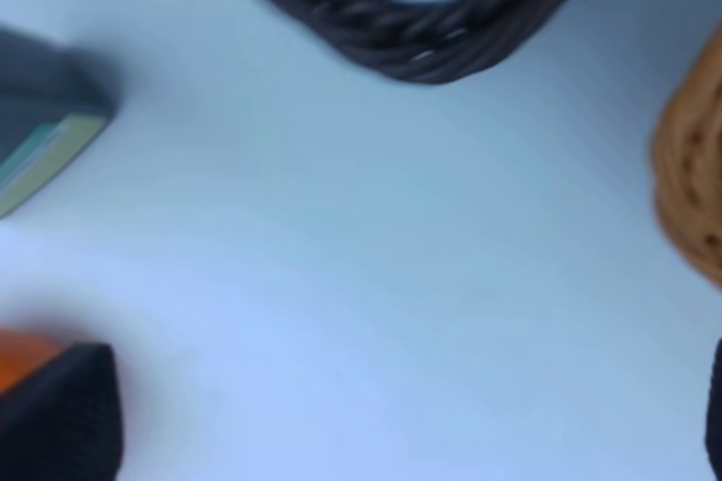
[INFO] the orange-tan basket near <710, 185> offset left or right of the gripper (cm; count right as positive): 8
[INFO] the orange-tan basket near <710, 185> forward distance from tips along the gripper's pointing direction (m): 0.08
